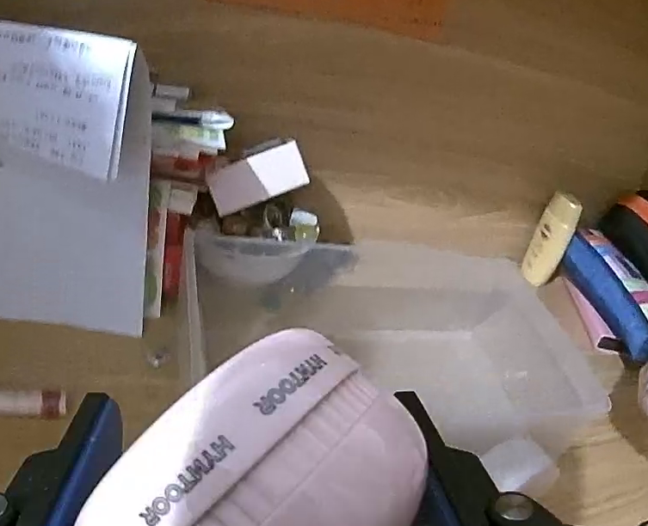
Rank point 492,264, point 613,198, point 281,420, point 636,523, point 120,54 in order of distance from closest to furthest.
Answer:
1. point 281,420
2. point 120,54
3. point 636,523
4. point 492,264
5. point 613,198

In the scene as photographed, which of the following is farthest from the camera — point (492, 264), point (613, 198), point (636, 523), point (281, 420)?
point (613, 198)

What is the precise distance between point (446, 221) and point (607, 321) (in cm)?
19.6

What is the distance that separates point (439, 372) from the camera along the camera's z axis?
0.405 meters

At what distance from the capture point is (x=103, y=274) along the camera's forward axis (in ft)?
1.071

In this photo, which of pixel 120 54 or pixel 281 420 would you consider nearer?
pixel 281 420

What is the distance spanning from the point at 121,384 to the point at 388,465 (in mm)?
281

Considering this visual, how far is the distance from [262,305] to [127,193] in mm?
137

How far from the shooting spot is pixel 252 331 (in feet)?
1.275

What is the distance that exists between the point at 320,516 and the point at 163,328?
0.323 m

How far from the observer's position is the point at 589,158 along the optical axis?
20.82 inches

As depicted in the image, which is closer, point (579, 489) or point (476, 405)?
point (579, 489)

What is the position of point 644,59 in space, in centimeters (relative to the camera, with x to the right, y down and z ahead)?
(35.6, -21.8, 47.0)

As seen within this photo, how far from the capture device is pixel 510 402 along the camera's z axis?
15.57 inches

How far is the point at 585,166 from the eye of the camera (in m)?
0.534

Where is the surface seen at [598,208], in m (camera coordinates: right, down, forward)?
(0.330, -0.065, 0.572)

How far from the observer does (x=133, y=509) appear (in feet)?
0.205

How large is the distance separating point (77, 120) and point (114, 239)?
0.104 metres

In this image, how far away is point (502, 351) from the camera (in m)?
0.414

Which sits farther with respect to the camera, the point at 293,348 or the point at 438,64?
the point at 438,64

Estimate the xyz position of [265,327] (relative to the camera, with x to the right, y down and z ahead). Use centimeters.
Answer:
(-4.4, 4.9, 39.7)

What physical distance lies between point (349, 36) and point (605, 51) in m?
0.276

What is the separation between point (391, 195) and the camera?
50.3 cm
